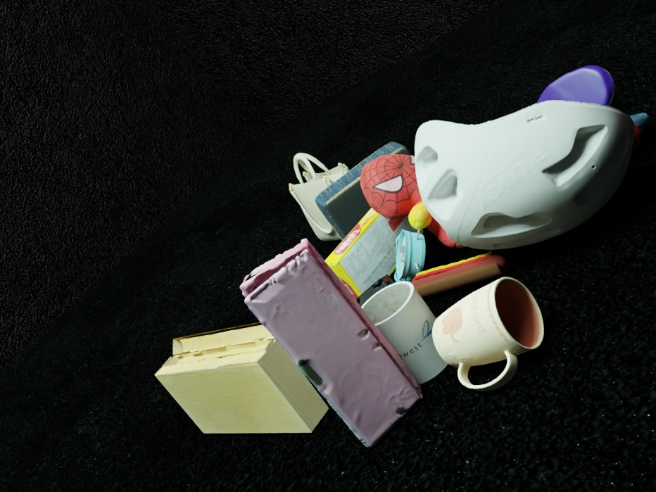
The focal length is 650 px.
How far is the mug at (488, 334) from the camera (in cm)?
70.7
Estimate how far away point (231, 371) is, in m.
0.831
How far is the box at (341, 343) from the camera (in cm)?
69.6
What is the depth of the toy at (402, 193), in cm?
101.3
